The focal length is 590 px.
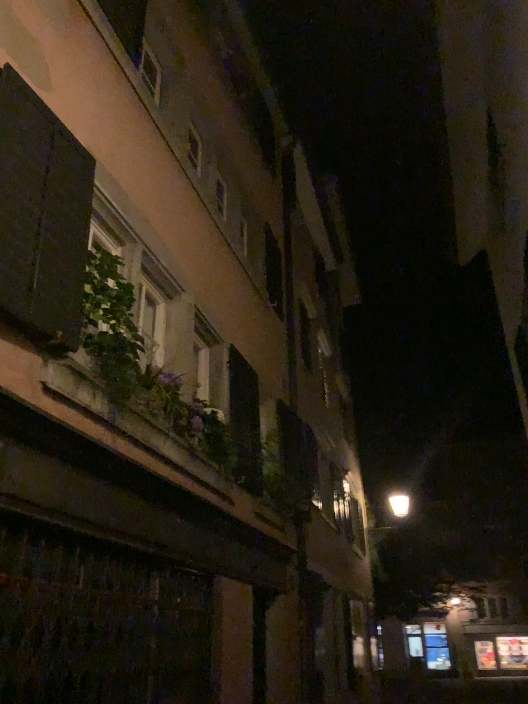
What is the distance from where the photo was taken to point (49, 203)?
10.3ft

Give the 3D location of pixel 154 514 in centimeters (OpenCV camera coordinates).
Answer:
(-70, 109, 378)

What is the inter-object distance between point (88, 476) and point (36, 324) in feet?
2.82

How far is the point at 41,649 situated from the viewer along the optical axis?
2729mm

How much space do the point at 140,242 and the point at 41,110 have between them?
1.41 metres

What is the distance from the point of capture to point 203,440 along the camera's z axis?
4.57 metres

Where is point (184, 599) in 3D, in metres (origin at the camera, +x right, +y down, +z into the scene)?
(-0.56, 1.82, 4.21)

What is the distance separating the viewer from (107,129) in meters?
4.14

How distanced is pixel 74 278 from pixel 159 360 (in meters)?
1.87

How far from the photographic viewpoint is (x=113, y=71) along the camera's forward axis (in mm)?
4594

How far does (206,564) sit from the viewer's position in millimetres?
4551

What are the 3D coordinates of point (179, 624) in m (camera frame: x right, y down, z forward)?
(-0.58, 1.94, 4.07)

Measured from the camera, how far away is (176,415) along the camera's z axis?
4.22m

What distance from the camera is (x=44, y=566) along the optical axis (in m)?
2.96

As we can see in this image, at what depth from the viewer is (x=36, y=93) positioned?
10.7 feet
